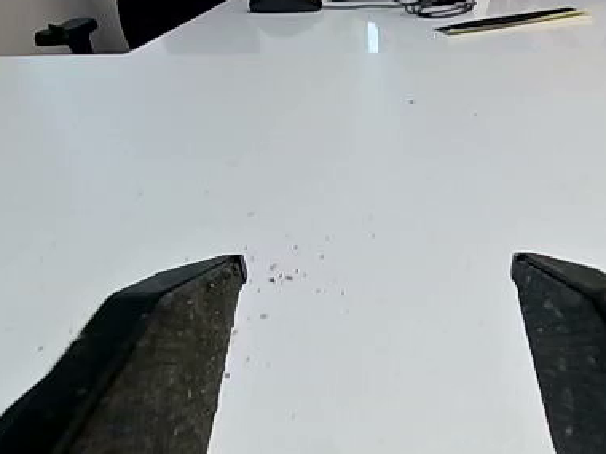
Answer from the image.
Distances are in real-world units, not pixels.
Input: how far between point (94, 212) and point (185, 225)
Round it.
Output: 6 centimeters
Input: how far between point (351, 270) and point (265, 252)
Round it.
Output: 4 centimeters
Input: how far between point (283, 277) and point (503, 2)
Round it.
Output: 71 centimeters
